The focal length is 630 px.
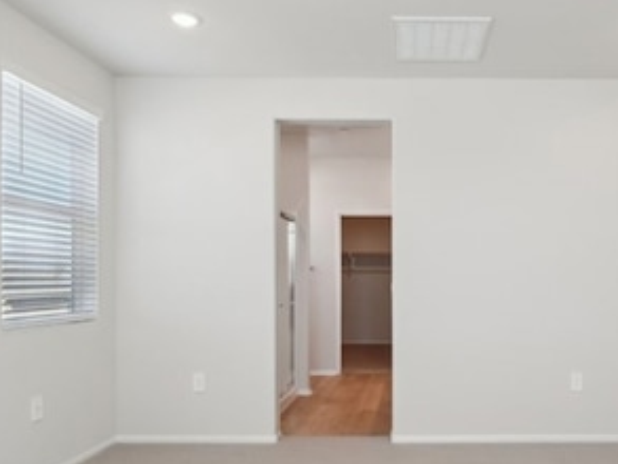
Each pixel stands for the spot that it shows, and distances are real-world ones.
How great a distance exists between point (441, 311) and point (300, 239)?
2.37m

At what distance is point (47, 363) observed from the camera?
3.71 meters

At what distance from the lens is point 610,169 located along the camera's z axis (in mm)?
3993

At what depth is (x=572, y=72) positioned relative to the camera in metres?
3.93

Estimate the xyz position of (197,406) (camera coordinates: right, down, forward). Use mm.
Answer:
(-710, 1171, 4364)

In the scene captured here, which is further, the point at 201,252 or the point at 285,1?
the point at 201,252

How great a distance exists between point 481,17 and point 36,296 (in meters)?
2.78

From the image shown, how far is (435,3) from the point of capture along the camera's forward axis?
304 cm

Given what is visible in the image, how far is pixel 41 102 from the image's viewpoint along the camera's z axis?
3760 millimetres

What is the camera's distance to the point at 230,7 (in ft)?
10.7

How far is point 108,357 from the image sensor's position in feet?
14.3

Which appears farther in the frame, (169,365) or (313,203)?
(313,203)

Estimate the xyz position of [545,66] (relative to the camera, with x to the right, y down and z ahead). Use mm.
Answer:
(1511, -1058, 3828)

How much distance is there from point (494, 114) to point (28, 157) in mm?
2767

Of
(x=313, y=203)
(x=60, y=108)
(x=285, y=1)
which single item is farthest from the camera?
(x=313, y=203)

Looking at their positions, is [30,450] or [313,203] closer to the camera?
[30,450]

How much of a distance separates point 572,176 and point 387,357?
200 inches

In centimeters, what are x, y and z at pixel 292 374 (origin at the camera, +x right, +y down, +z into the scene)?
(-12, 136, 602)

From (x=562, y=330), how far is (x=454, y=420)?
0.96m

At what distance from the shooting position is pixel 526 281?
13.3 feet

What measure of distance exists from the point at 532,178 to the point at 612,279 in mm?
882

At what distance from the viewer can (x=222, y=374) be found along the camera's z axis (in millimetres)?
4337

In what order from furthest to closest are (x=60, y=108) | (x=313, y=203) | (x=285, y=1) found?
(x=313, y=203) > (x=60, y=108) > (x=285, y=1)
